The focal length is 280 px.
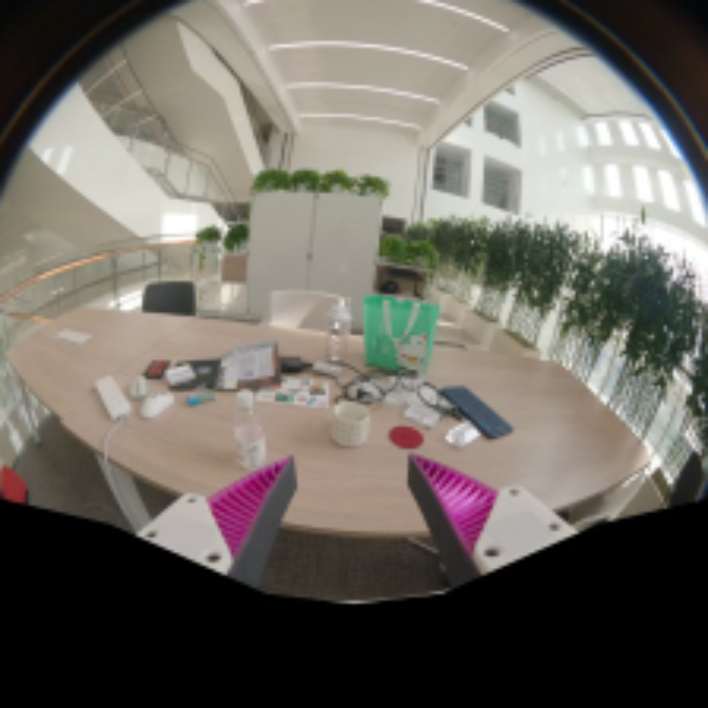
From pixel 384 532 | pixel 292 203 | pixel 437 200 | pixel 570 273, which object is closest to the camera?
pixel 384 532

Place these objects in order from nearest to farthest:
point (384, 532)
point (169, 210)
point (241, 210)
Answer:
point (384, 532)
point (169, 210)
point (241, 210)

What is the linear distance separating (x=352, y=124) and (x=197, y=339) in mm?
8749

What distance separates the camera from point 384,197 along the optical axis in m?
2.83

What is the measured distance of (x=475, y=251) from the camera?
3801mm

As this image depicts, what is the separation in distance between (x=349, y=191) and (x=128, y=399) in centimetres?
305.9

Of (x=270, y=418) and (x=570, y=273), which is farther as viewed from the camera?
(x=570, y=273)

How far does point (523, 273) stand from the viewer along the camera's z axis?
2741 millimetres

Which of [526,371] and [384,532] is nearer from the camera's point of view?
[384,532]

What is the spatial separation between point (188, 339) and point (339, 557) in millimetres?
1188

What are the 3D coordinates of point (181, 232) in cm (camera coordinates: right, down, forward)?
(-314.1, -216.9, 388.9)

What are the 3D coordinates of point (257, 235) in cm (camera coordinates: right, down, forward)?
(-112.5, -134.0, 282.6)

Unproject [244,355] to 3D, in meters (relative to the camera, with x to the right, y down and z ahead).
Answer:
(-0.384, 0.011, 0.906)

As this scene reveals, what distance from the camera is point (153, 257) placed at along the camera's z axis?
3.78 metres

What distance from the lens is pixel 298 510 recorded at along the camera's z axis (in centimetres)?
42.7

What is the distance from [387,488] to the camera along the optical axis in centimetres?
50.2

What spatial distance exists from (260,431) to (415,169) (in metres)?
8.76

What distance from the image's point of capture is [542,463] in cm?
57.3

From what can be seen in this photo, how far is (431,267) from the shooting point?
10.515 ft

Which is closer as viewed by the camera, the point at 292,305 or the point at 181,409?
the point at 181,409

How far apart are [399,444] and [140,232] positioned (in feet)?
14.28

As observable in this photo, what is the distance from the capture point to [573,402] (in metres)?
0.90

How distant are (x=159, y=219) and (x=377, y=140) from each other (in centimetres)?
666.4
